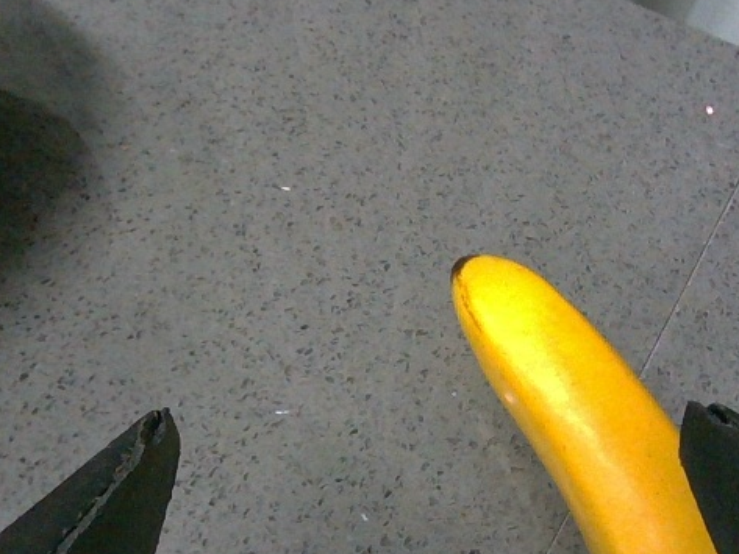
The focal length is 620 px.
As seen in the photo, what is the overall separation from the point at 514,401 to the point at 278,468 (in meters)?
0.077

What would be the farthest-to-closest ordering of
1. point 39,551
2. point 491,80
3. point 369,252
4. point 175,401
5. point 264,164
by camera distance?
point 491,80 → point 264,164 → point 369,252 → point 175,401 → point 39,551

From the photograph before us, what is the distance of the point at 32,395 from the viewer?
0.210 metres

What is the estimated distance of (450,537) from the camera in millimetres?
187

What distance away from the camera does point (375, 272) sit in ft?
0.766

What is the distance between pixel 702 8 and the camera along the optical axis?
0.327 meters

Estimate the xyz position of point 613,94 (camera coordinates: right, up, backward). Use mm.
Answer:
(109, 82, -279)

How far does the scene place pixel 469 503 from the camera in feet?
0.628

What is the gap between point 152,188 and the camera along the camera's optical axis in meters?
0.255

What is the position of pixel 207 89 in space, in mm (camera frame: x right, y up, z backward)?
(-74, 86, -283)

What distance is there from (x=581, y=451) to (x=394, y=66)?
0.195 meters

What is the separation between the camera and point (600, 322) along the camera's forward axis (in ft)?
0.729

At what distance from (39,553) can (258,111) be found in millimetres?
234

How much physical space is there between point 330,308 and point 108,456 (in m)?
0.145

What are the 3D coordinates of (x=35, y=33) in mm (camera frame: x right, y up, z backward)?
(-166, 121, -304)

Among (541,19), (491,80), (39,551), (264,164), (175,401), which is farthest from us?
(541,19)

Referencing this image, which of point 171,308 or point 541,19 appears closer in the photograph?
point 171,308

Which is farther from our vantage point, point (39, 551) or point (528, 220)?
point (528, 220)

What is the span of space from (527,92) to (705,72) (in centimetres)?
8.4

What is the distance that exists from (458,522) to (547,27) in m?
0.233

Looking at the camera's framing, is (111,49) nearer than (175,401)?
No

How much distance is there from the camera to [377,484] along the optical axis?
195 mm

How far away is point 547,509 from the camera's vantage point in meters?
0.190
